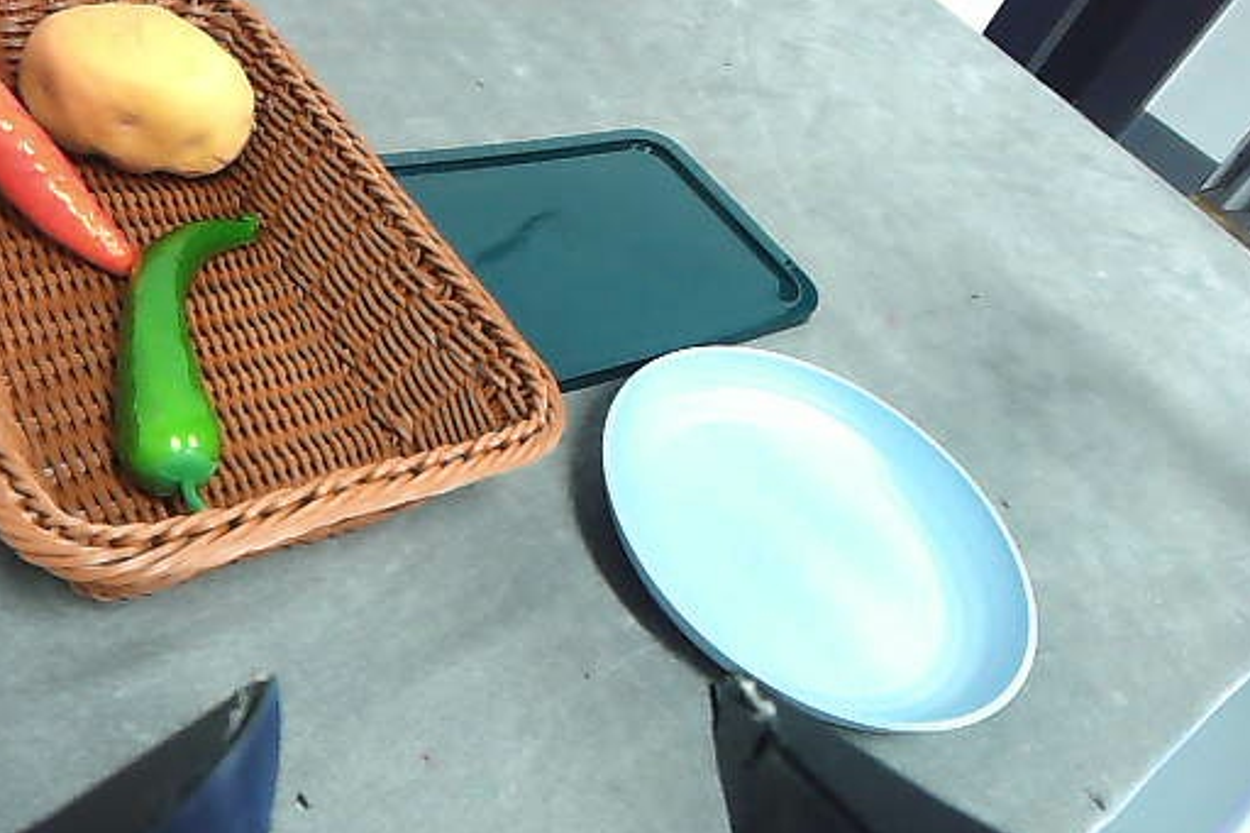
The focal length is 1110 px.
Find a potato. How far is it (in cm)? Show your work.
Location: (137, 86)
Edges: (113, 163), (167, 8)
Size in pixels = sqrt((167 - 113)**2 + (163 - 8)**2) = 164 px
Physical size ~ 6.5 cm
Depth = focal length * physical size / size in pixels = 1110 * 6.5 / 164 = 44.0 cm
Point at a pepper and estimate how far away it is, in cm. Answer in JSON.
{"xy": [162, 367], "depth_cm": 36.9}
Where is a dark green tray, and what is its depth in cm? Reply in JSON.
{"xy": [606, 243], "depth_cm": 57.8}
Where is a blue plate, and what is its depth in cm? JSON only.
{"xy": [972, 609], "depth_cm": 49.0}
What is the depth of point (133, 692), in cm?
33.6
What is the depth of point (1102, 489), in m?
0.594
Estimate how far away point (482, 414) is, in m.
0.405
